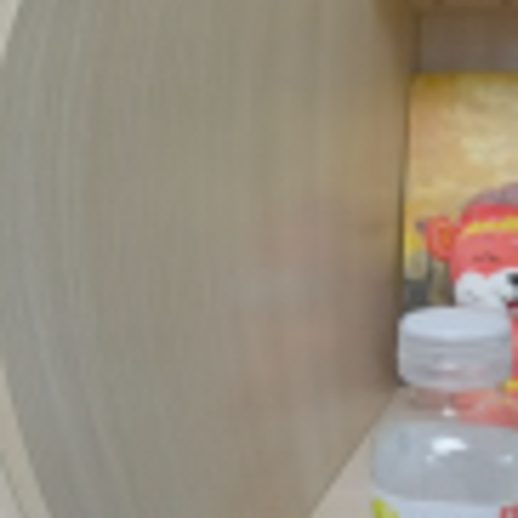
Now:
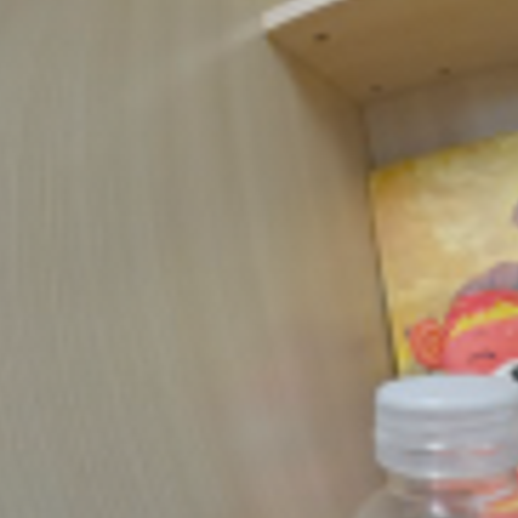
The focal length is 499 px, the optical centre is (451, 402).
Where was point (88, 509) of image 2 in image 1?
[166, 319]
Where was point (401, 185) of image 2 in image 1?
[441, 92]
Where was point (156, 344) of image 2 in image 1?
[237, 192]
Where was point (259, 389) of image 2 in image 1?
[301, 247]
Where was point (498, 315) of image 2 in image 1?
[506, 227]
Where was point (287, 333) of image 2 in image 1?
[328, 203]
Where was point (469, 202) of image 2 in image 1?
[500, 122]
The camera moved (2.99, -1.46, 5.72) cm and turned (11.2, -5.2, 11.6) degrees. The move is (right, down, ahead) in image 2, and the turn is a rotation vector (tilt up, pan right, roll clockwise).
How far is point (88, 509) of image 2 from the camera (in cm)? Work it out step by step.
In image 1: (166, 319)
Lens distortion: too large to triangulate
Depth ≈ 15.1 cm
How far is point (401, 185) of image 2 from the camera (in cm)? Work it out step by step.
In image 1: (441, 92)
Lens distortion: too large to triangulate
Depth ≈ 53.3 cm
